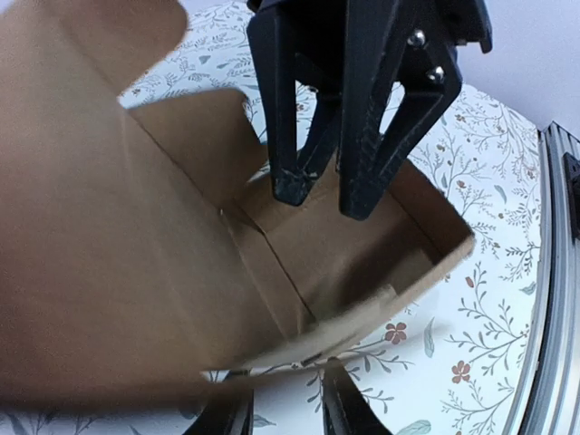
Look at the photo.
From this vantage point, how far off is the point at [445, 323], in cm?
Approximately 20.8 cm.
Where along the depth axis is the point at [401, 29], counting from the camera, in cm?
I'd say 7.5 cm.
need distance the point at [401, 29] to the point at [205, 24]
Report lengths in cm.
They're about 56.2 cm apart.
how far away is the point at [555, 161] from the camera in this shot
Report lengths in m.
0.370 m or so.
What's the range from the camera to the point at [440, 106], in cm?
About 10.7 cm.
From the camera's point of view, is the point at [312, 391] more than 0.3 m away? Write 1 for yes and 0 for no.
0
